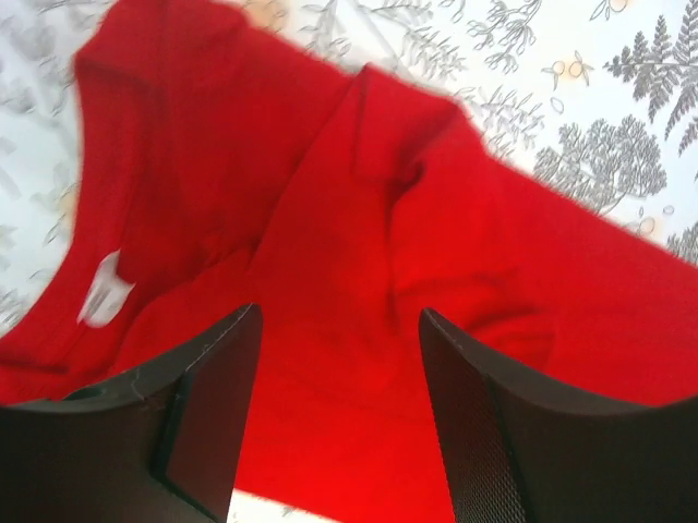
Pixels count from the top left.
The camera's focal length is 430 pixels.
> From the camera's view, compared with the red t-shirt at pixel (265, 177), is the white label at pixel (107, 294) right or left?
left
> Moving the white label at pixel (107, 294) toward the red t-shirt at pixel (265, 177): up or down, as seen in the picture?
up
